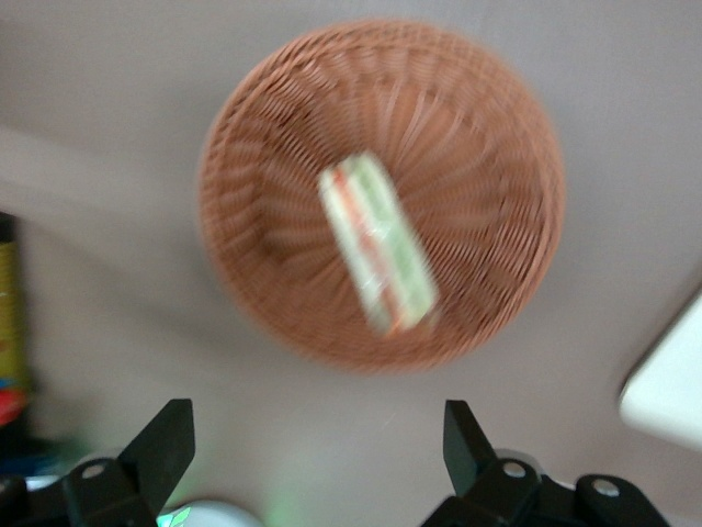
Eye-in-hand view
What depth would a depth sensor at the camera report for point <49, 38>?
roughly 360mm

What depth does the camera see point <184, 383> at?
roughly 516mm

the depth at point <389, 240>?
roughly 311mm

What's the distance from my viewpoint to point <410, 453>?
roughly 529mm

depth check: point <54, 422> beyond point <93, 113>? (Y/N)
Y

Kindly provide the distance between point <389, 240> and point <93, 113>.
roughly 298mm

